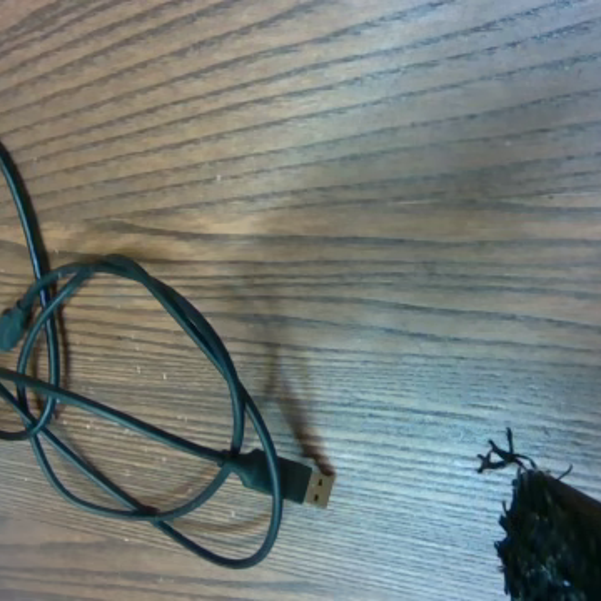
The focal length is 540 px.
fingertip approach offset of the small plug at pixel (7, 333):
147 mm
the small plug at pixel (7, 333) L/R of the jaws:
left
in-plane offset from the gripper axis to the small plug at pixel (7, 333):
left: 112 mm, then down: 47 mm
